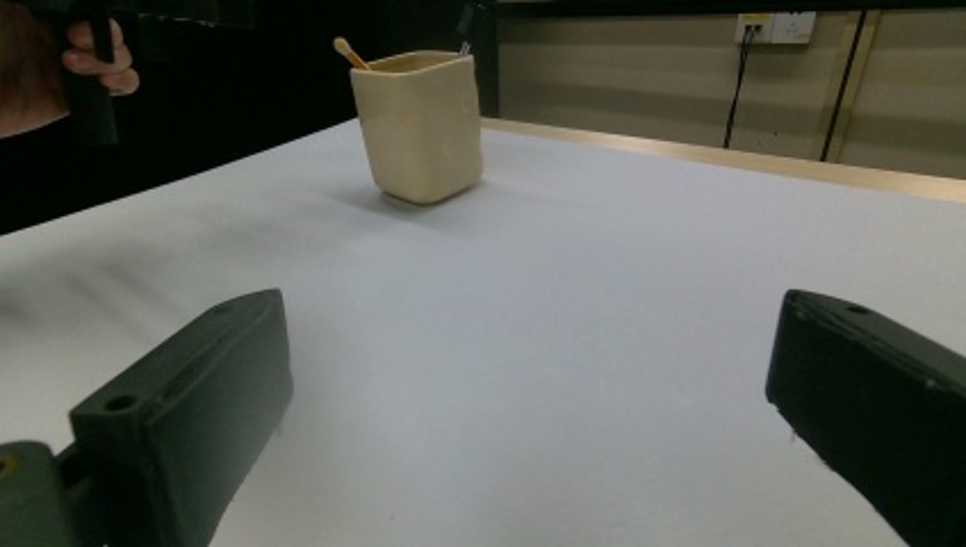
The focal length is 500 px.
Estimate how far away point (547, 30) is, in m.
1.555
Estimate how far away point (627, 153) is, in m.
0.480
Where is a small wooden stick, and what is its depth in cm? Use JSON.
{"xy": [342, 49], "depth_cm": 39.6}
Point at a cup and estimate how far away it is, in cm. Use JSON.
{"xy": [418, 99], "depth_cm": 37.1}
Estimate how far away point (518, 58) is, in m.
1.660
